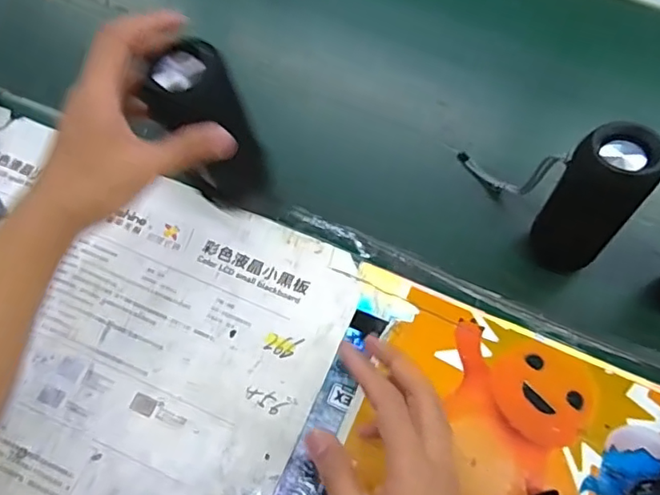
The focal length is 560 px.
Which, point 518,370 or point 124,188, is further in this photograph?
point 518,370

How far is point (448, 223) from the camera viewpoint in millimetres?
644

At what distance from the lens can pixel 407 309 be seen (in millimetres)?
510

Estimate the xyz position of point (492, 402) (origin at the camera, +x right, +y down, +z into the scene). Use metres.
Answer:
(0.140, 0.133, 0.479)

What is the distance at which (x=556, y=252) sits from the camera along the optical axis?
54.8cm

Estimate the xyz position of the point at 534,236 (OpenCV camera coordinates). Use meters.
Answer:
(0.203, -0.011, 0.555)

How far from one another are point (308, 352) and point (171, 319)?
0.414 feet

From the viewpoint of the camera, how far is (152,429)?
17.89 inches

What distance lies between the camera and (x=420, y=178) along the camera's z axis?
66.5cm

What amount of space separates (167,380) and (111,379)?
4.6 cm

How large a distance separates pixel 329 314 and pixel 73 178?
241 mm

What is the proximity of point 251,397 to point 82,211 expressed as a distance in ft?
0.669

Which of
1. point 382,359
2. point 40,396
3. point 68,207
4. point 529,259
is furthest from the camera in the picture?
point 529,259

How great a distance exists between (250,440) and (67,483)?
0.142 m

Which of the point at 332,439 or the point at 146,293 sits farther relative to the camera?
the point at 146,293

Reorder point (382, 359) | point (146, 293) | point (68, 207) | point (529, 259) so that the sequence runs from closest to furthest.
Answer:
point (68, 207) → point (382, 359) → point (146, 293) → point (529, 259)

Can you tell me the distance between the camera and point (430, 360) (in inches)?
19.26

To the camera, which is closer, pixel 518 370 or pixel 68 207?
pixel 68 207

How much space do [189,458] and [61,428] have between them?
10.8cm

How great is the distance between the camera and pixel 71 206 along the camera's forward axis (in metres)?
0.374

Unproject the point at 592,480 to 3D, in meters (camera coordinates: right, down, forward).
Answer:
(0.212, 0.188, 0.452)

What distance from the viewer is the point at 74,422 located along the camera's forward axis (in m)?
0.455

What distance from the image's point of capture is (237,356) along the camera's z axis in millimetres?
486
